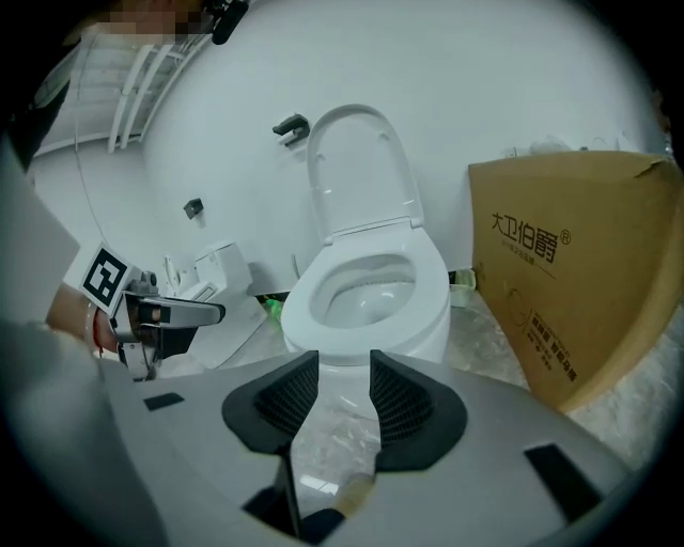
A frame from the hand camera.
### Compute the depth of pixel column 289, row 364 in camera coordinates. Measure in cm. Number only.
8.4

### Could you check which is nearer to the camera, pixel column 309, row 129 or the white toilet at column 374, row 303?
white toilet at column 374, row 303

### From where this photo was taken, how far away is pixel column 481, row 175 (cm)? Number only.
50.1

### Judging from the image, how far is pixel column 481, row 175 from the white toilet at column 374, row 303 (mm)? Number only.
713

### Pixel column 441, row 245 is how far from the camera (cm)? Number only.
80.5

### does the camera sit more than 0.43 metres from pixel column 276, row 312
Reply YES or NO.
YES

